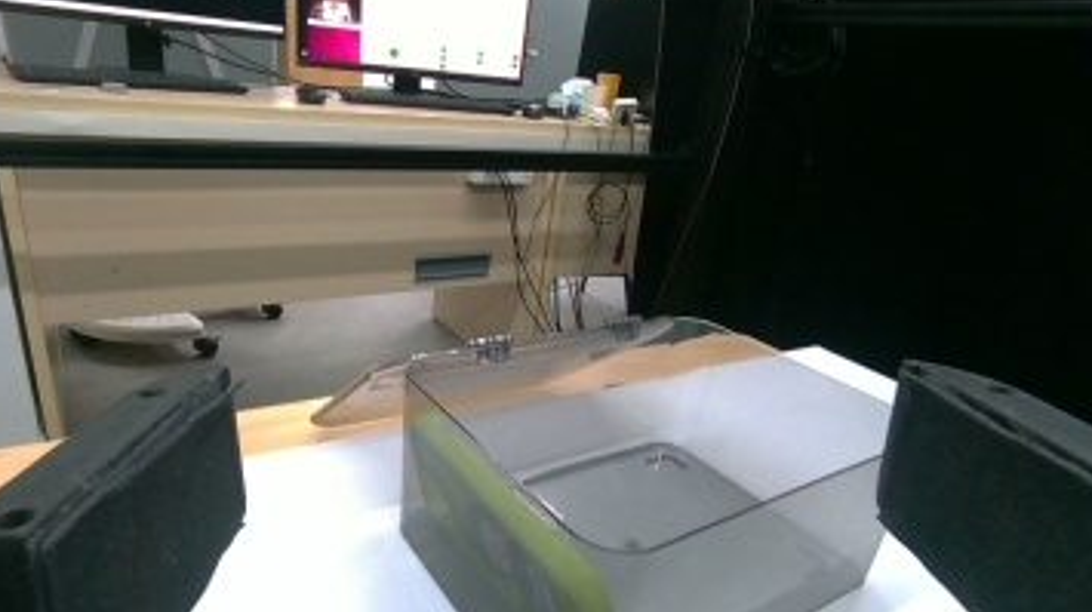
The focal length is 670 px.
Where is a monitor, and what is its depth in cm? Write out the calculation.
Location: (404, 29)
Opposite edges: (296, 35), (524, 35)
Apparent size = 524 - 296 = 228 px
True size ≈ 59.4 cm
Distance from the camera = focal length * true size / apparent size = 670 * 59.4 / 228 = 174.6 cm
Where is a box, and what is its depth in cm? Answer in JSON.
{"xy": [641, 524], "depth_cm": 39.6}
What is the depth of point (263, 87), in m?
1.586
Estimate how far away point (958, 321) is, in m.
1.262
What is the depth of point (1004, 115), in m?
1.146
